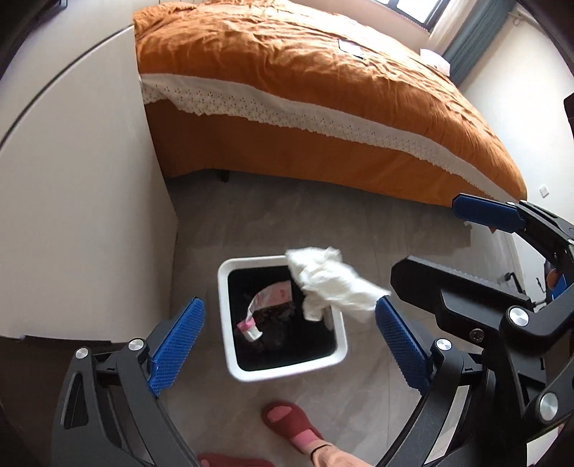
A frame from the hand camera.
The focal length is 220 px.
The grey floor near [287, 223] has a depth from the camera of 76.9 cm.
Going straight from the point at [360, 90] to the grey floor near [287, 223] covers 49.3 cm.
The distance from the camera to the point at [207, 206] is 72.0 cm.
Taking depth into account, the point at [207, 206] and the point at [198, 283] are 26.7 cm apart.
Seen from the camera, of the point at [198, 283] and the point at [360, 90] the further one is the point at [198, 283].
The distance separating the point at [225, 385] and the point at [173, 370] is roughly 58.2 cm.
